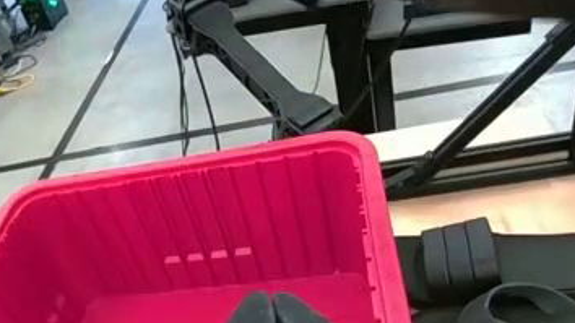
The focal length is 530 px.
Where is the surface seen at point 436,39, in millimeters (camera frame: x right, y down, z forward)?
(293, -241, 1138)

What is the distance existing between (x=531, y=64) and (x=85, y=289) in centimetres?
63.6

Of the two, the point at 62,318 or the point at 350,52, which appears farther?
the point at 350,52

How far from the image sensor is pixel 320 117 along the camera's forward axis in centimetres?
74.9

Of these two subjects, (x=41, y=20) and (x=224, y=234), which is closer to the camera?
(x=224, y=234)

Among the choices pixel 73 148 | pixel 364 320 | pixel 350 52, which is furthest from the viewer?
pixel 73 148

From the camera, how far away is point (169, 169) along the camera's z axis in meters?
0.605

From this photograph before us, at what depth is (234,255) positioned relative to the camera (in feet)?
2.193

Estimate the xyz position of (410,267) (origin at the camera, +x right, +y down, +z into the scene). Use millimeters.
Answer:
(148, 131, 657)

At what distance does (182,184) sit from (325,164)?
166mm

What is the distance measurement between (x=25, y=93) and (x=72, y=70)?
39.2cm

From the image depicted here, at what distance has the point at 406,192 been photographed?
2.581ft

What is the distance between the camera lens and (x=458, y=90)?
2687mm

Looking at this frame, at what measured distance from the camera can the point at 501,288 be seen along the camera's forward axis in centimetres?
57.3

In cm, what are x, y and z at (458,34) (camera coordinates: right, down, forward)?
(33.3, -24.7, 112.4)

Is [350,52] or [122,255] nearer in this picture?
[122,255]

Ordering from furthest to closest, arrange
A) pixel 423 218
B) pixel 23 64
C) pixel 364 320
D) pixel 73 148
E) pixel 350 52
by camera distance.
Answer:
pixel 23 64 → pixel 73 148 → pixel 350 52 → pixel 423 218 → pixel 364 320

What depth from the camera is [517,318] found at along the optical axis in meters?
0.572

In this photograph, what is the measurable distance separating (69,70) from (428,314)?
392.1cm

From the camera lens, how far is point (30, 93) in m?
3.762

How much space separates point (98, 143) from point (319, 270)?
2543 millimetres

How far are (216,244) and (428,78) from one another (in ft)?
7.774

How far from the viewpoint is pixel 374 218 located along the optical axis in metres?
0.474
